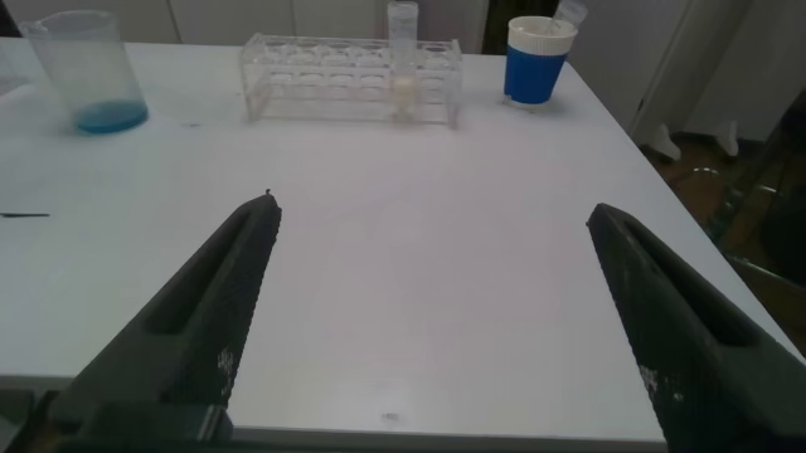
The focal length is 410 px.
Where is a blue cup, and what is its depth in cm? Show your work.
Location: (542, 37)
Endpoints: (506, 59), (563, 63)
Size in pixels = √((563 - 506)² + (63 - 59)²) = 57 px
Actual size ≈ 6.4 cm
Distance = focal length × actual size / size in pixels = 410 × 6.4 / 57 = 46.0 cm
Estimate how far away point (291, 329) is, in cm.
26.0
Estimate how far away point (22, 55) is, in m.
0.59
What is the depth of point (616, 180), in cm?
39.7
